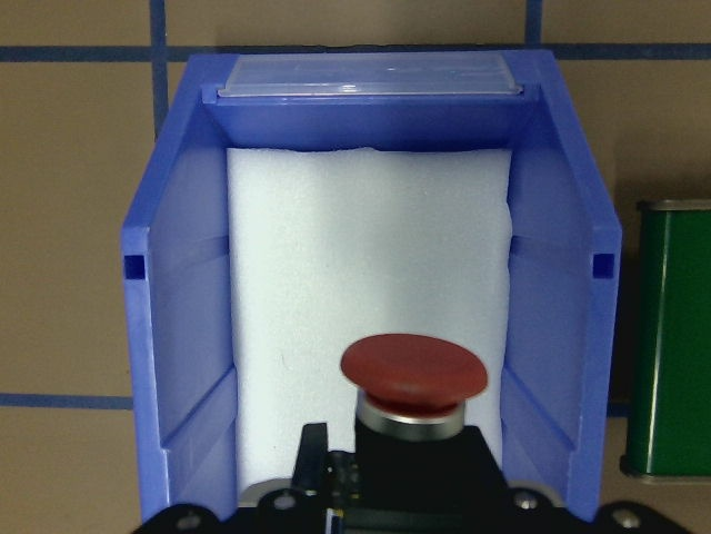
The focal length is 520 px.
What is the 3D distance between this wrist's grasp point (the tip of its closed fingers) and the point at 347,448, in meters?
0.17

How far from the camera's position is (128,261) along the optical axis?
21.0 cm

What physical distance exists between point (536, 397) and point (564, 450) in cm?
4.5

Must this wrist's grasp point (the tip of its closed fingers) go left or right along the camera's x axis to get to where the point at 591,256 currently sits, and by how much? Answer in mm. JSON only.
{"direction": "right", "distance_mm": 81}

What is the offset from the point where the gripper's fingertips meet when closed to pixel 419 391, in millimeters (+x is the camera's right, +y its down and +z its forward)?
(3, -27, -33)

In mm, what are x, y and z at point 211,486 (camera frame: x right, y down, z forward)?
(-82, 121, 287)

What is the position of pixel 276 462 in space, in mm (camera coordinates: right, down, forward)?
(-53, 125, 334)

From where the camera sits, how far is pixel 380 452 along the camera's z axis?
0.14 meters

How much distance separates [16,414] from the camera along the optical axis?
367 mm

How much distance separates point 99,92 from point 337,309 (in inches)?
8.25

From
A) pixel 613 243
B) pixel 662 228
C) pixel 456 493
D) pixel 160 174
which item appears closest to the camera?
pixel 456 493

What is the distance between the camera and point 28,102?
0.34 meters

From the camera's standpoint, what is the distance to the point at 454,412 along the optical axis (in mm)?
131

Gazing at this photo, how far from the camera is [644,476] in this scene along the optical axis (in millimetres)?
292

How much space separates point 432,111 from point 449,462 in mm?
202

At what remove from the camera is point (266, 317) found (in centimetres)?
32.1

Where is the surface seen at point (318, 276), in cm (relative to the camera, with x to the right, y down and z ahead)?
(-2.5, 0.4, 31.7)

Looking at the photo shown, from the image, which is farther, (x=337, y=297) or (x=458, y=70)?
(x=337, y=297)

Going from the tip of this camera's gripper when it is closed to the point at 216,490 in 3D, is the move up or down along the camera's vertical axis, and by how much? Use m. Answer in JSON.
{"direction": "down", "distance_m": 0.069}

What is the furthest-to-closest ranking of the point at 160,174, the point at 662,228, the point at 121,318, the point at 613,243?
the point at 121,318 > the point at 662,228 > the point at 160,174 > the point at 613,243

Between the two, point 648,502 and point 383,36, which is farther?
point 648,502

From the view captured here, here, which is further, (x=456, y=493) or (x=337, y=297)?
(x=337, y=297)

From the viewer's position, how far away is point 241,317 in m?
0.32

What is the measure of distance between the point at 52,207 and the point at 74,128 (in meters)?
0.06

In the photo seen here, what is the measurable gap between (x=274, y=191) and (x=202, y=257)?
0.06 m

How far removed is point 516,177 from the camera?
11.80 inches

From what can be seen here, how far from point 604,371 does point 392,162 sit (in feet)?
0.54
